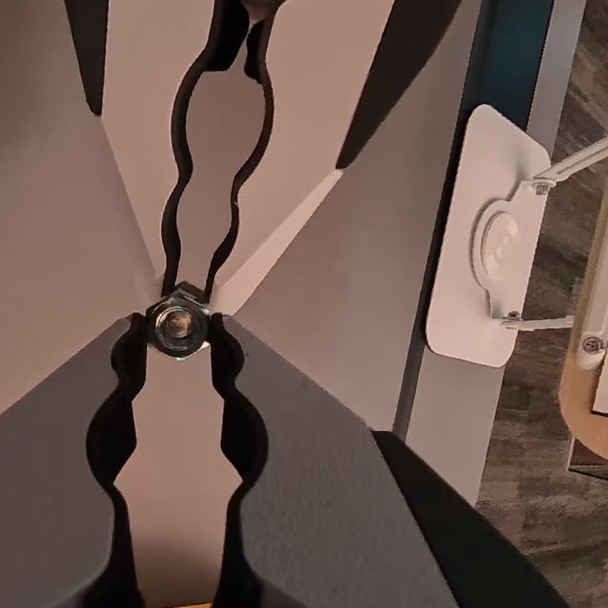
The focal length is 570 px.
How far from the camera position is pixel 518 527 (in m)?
2.492

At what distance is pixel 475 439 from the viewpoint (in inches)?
25.19

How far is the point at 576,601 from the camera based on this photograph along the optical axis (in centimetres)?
305.4

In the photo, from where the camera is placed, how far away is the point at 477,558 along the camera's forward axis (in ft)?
0.248

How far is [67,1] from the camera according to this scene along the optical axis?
0.134 meters

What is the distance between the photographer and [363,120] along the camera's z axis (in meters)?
0.149

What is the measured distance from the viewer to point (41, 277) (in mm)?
289
